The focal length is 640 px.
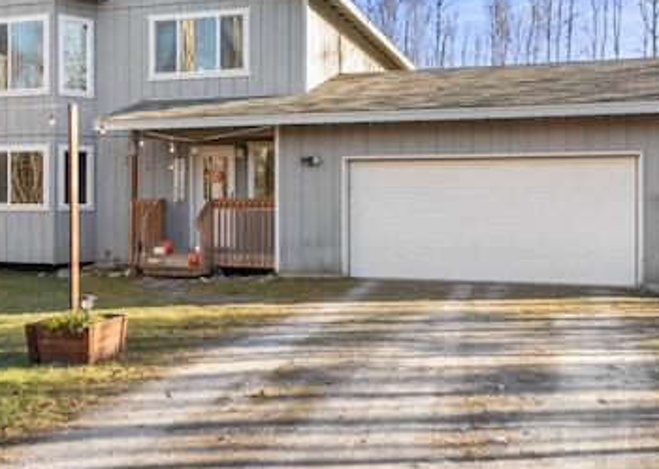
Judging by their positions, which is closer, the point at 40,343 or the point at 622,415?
the point at 622,415

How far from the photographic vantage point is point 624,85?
9665 mm

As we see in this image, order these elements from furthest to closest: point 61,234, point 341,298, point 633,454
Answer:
point 61,234 > point 341,298 > point 633,454

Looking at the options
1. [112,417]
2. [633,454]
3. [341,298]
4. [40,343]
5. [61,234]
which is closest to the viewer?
[633,454]

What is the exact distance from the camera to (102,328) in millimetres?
5835

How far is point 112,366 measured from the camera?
569 cm

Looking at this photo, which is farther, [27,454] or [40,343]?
[40,343]

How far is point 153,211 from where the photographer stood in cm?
1177

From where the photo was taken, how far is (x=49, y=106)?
11.9 m

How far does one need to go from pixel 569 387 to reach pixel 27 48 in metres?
11.3

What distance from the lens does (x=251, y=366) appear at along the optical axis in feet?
18.6

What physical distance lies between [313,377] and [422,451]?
1568 mm

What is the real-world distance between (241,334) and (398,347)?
5.53 ft

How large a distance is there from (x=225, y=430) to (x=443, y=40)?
24802 mm

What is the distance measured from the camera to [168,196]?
12374 millimetres

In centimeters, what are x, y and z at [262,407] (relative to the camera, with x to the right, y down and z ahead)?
(-47, 120, 467)

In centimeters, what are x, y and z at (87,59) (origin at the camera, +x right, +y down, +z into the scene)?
(-472, -343, 1238)

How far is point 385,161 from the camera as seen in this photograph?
10.3 meters

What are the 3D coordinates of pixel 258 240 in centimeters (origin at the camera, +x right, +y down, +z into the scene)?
(-120, 7, 1102)

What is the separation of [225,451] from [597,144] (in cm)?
741

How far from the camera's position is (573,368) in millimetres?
5504

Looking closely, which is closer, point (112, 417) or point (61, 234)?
point (112, 417)

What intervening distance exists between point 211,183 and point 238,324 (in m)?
5.53
